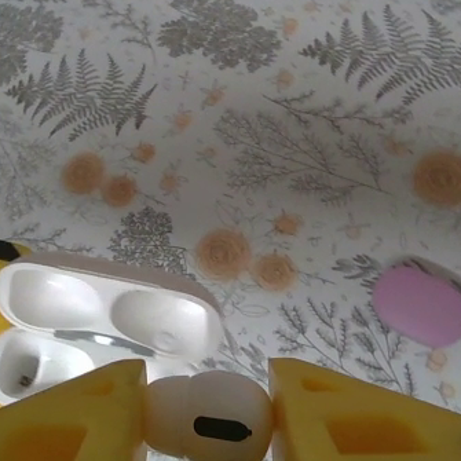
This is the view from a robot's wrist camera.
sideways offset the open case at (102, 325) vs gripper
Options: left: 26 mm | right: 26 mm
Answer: left: 26 mm
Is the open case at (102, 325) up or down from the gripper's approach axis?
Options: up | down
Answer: down
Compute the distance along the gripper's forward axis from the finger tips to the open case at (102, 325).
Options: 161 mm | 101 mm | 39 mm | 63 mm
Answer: 39 mm
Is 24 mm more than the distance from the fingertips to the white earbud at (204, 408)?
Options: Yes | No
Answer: Yes
